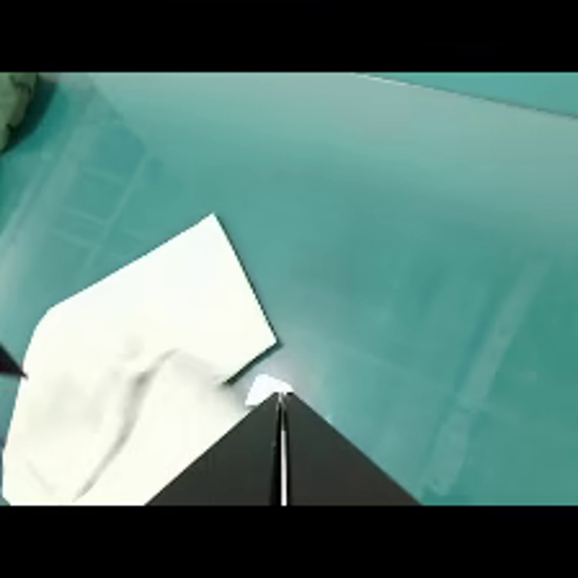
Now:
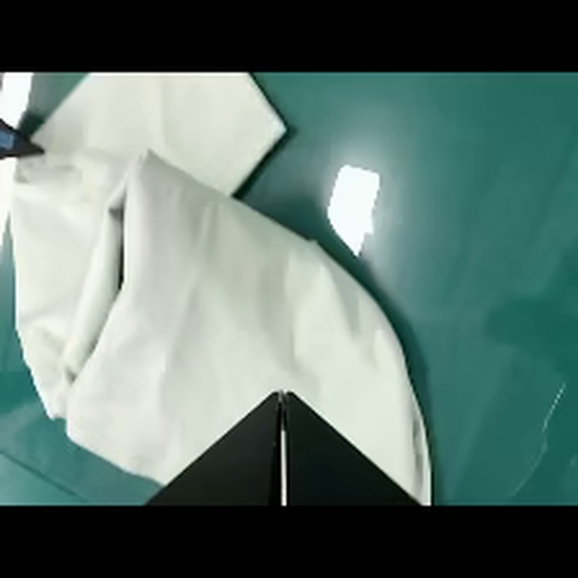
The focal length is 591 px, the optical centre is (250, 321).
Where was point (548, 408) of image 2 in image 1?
out of view
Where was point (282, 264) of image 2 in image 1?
hidden
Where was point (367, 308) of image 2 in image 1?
hidden
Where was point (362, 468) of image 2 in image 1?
on the gripper
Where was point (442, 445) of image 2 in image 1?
out of view
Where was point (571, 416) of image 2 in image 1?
out of view
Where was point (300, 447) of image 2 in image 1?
on the gripper
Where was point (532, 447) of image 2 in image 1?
out of view
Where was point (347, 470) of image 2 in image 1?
on the gripper
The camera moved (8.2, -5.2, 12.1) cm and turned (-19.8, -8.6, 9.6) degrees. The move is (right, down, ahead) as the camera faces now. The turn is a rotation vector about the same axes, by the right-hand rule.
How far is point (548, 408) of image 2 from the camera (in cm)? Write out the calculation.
Match in image 1: out of view, so can't triangulate
Estimated depth: about 38.9 cm
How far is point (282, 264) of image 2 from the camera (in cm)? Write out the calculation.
Match in image 1: hidden, so can't triangulate
Estimated depth: about 41.0 cm
